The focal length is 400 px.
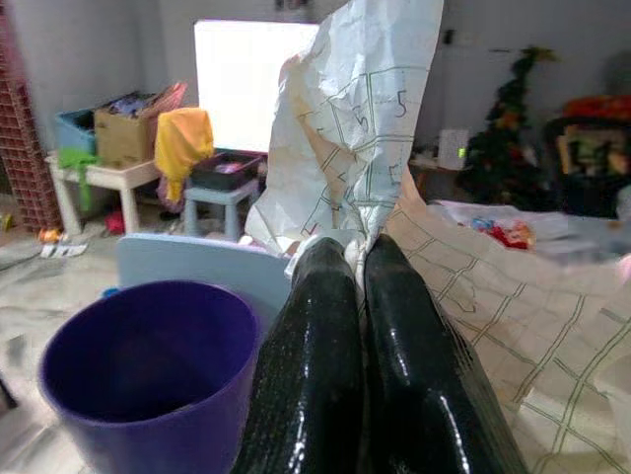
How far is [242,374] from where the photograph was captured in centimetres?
48.6

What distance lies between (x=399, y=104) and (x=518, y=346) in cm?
7.1

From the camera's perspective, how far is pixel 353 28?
0.10 meters

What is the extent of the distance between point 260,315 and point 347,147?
2.024 ft

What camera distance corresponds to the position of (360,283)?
77mm

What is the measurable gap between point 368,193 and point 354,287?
3.3 centimetres

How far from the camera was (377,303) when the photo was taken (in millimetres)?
68

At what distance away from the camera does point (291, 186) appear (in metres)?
0.13

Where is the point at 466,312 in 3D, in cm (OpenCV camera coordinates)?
(4.4, 2.3, 11.5)

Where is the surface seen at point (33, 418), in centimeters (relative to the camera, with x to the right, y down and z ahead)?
(-75.1, 49.6, 108.3)

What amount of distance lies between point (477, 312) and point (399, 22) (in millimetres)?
79

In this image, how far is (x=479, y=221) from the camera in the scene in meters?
1.07

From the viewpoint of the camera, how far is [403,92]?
92mm

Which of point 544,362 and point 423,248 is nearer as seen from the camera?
point 544,362

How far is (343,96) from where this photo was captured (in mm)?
107

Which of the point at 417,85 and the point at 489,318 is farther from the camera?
the point at 489,318

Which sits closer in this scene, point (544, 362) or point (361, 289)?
point (361, 289)
